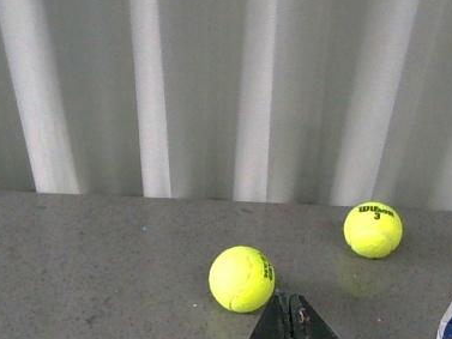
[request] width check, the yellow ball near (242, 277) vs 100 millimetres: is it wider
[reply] no
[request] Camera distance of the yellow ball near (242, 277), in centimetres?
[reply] 46.6 centimetres
